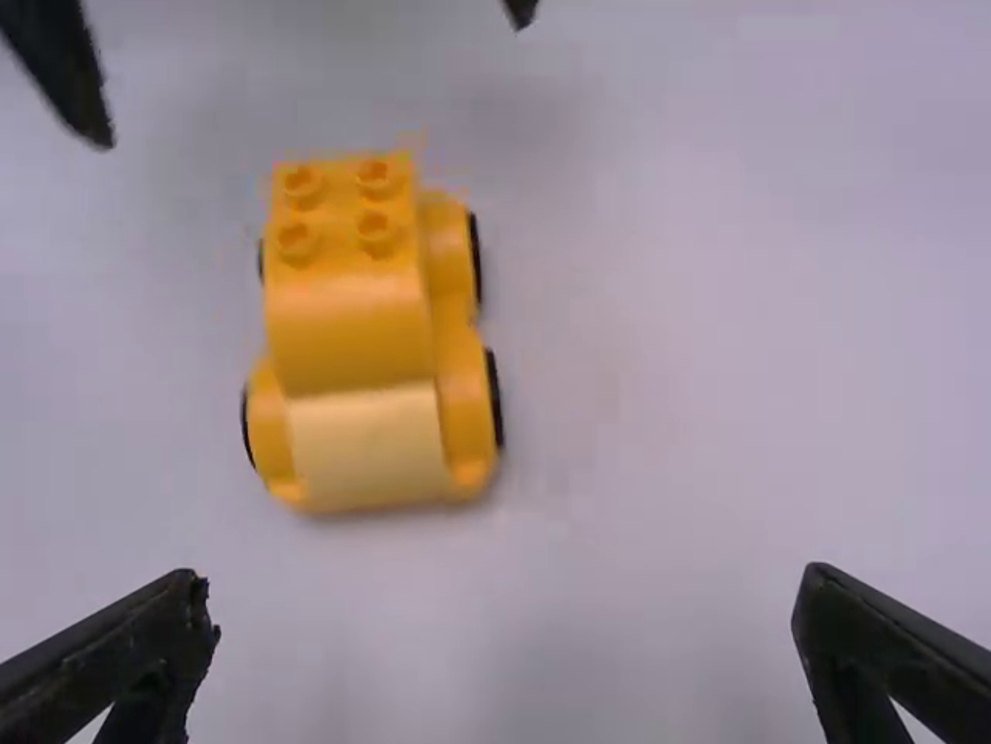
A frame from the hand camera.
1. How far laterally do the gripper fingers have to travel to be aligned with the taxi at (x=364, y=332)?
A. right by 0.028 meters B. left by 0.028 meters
B
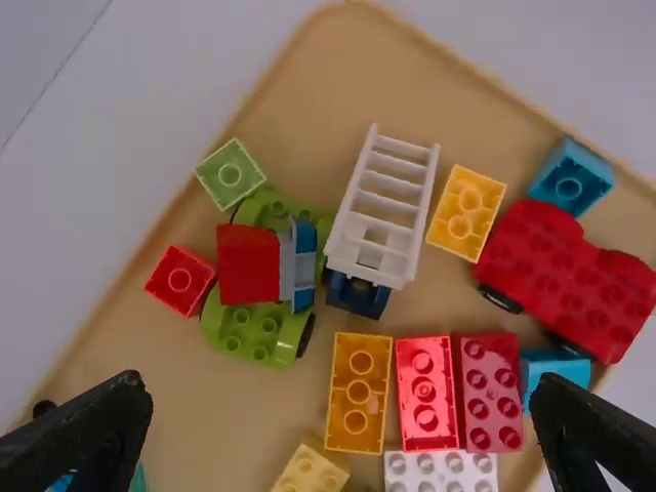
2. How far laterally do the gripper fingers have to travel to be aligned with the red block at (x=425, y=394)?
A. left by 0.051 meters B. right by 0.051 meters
B
